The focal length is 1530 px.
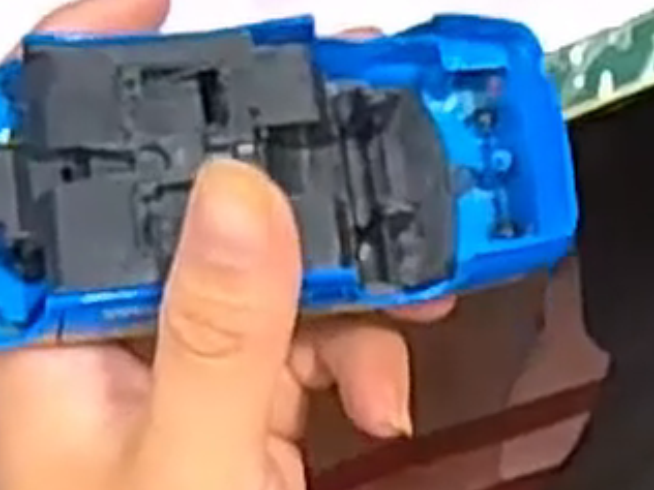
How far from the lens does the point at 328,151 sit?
0.951 ft

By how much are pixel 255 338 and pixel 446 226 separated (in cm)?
6.3

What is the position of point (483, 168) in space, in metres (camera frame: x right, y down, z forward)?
(0.030, -0.015, 0.301)

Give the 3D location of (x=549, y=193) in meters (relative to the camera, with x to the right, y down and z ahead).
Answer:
(0.041, -0.009, 0.283)

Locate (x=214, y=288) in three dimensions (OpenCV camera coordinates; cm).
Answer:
(-1.8, 0.7, 24.4)

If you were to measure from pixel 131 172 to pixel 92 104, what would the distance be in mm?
15

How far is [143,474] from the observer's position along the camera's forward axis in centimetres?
25.5

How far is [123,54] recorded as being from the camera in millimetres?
272

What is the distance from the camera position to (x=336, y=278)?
26.9 cm

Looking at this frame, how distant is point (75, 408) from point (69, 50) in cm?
6.5

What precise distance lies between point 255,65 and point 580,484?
24.9 cm

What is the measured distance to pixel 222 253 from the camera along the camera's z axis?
24.1cm

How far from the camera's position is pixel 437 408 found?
3.288ft

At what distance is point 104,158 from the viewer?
267mm

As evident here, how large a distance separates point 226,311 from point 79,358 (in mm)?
47

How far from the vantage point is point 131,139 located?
26.7 cm

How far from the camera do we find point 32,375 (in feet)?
0.92
